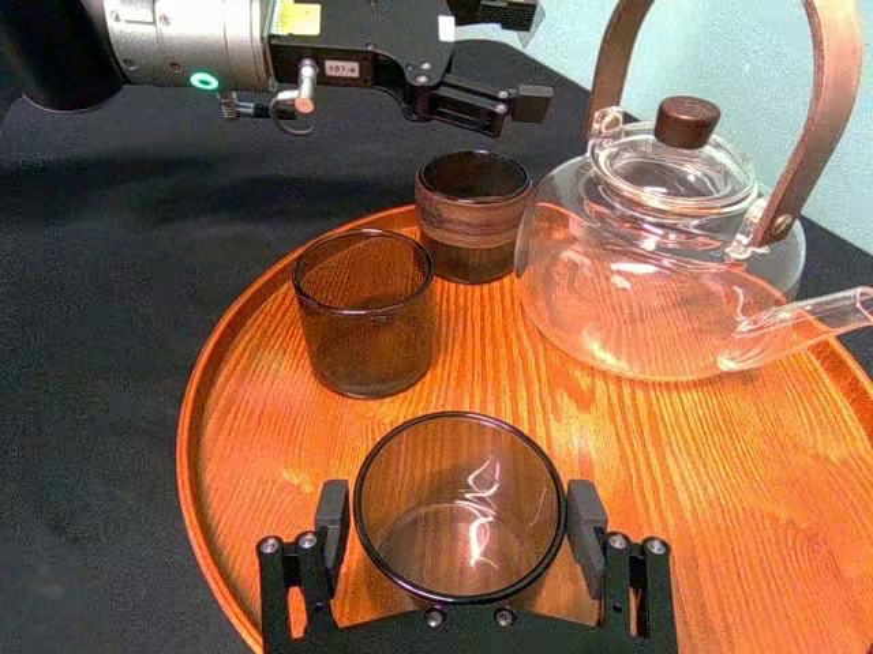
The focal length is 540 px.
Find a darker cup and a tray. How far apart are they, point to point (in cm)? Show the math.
Darker cup: at (474, 217), depth ~ 30.5 cm
Tray: at (682, 451), depth ~ 24.7 cm
Difference across the image ~ 15.3 cm
Depth difference = 30.5 - 24.7 = 5.8 cm
Total distance = sqrt(difference across the image**2 + depth difference**2) = sqrt(15.3**2 + 5.8**2) = 16.4 cm
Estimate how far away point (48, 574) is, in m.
0.21
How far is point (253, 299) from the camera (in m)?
0.32
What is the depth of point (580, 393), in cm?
27.4
